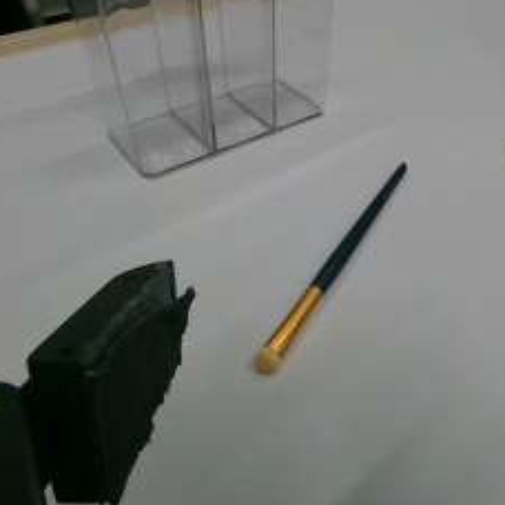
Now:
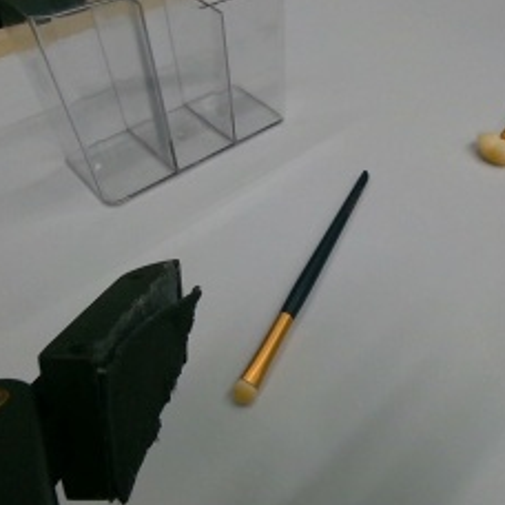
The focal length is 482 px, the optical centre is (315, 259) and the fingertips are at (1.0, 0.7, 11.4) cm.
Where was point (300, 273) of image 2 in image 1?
[332, 252]
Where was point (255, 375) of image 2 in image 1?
[281, 344]
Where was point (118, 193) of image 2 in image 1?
[156, 167]
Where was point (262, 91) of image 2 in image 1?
[304, 87]
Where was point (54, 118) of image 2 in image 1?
[104, 97]
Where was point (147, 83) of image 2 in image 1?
[197, 71]
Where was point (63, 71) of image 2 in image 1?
[122, 57]
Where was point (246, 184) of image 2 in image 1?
[283, 169]
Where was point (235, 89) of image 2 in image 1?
[279, 83]
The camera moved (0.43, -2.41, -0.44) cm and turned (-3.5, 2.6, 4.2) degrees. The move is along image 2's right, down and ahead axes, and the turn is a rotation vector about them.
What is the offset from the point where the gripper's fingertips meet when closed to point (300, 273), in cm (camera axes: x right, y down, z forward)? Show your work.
Match in image 1: (332, 252)
Lens distortion: small
With the camera's turn undone = (332, 252) rotated by (3.5, -2.6, -4.2) degrees = (309, 222)
Shift in y = 222 - 273 = -51 px
Pixels from centre = 222 - 259 = -37 px
Depth = (focal length * move down - pixels from centre * move ahead) / shift = (482 * (-2.41) - (-37) * (-0.44)) / (-51) = (-1161.62 - 16.28) / (-51) = -1177.9 / (-51) = 23.1 cm
Right of the camera = (x - centre x) * depth / focal length = (300 - 315) * 23.1 / 482 = -0.7 cm
Down from the camera = (y - centre y) * depth / focal length = (273 - 259) * 23.1 / 482 = 0.7 cm
Offset = (right, down, depth) - fingertips = (-0.7, 0.7, 23.1) - (1.0, 0.7, 11.4) = (-1.7, 0.0, 11.7) cm
Would the fingertips close on that exact spot? no
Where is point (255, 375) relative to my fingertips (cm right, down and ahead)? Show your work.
Match in image 1: (281, 344)
Lens distortion: small
With the camera's turn undone = (281, 344) rotated by (3.5, -2.6, -4.2) degrees = (265, 317)
Shift in y = 317 - 375 = -58 px
Pixels from centre = 317 - 259 = 58 px
Depth = (focal length * move down - pixels from centre * move ahead) / shift = (482 * (-2.41) - 58 * (-0.44)) / (-58) = (-1161.62 - (-25.52)) / (-58) = -1136.1 / (-58) = 19.6 cm
Right of the camera = (x - centre x) * depth / focal length = (255 - 315) * 19.6 / 482 = -2.4 cm
Down from the camera = (y - centre y) * depth / focal length = (375 - 259) * 19.6 / 482 = 4.7 cm
Offset = (right, down, depth) - fingertips = (-2.4, 4.7, 19.6) - (1.0, 0.7, 11.4) = (-3.4, 4.0, 8.2) cm
Would the fingertips close on that exact spot? no
